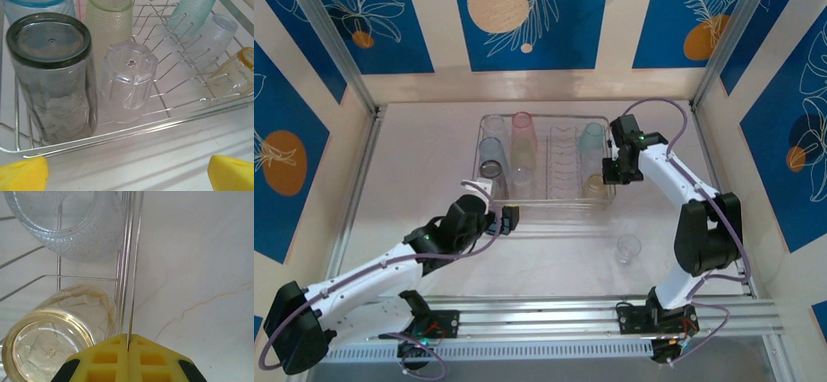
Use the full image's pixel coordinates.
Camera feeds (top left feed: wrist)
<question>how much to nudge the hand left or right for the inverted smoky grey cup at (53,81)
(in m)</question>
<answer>0.055 meters to the left.</answer>
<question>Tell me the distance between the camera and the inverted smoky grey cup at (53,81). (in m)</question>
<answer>0.123 meters.</answer>
